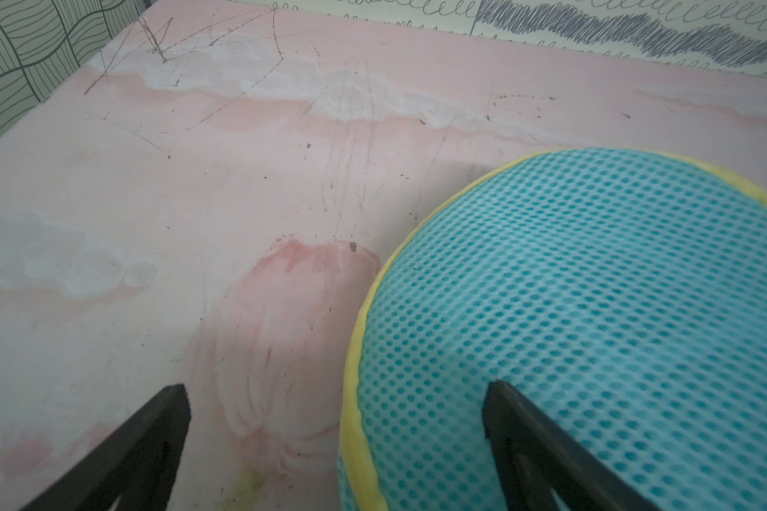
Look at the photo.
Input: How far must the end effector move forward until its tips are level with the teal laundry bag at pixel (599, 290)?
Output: Around 2.7 cm
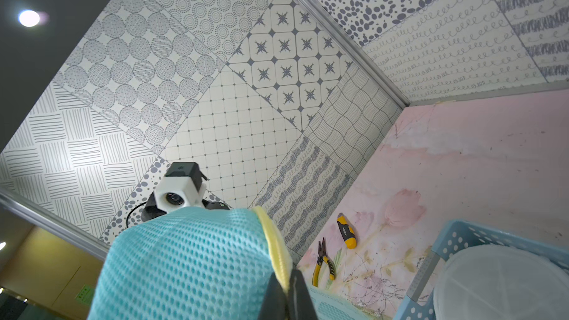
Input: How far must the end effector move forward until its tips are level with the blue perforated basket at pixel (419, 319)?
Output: Around 13.8 cm
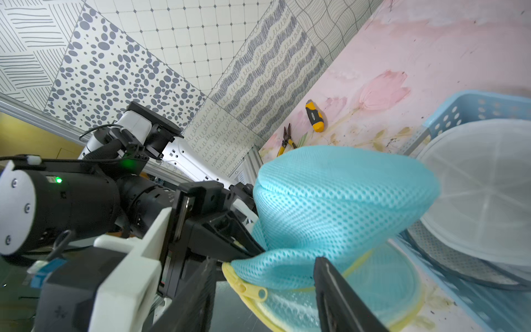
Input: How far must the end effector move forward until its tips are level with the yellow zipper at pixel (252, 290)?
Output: Around 1.9 cm
